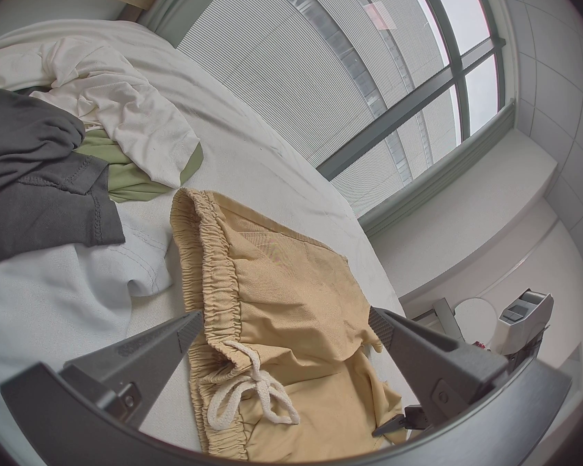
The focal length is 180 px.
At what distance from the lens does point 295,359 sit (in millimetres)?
152

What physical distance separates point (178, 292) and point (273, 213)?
0.760ft

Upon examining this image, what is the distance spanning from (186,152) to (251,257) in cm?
17.1

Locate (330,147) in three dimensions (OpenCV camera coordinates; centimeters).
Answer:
(31.2, -67.9, 130.6)

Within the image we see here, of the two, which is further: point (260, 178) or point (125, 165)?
point (260, 178)

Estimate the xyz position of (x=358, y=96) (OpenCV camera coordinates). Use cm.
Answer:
(49.1, -96.6, 101.9)

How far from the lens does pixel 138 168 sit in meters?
0.14

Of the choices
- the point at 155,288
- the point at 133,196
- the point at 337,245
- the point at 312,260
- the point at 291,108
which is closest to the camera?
the point at 155,288

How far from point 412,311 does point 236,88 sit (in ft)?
9.54

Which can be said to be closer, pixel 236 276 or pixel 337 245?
pixel 236 276

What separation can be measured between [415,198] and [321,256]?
1.81 m

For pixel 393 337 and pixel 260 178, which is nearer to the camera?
pixel 393 337

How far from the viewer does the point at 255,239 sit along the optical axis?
0.791 ft

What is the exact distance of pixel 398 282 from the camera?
5.691 feet

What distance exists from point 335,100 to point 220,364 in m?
1.40

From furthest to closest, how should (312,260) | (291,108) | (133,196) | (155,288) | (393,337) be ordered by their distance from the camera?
(291,108), (312,260), (133,196), (155,288), (393,337)

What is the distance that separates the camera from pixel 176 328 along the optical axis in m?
0.06

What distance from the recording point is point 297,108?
1.02 m

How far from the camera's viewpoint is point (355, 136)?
4.172ft

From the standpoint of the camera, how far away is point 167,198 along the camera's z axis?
0.17m

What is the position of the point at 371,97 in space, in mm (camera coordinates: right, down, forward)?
(603, -984, 1035)

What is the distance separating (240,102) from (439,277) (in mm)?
2290

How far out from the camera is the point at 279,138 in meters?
0.89
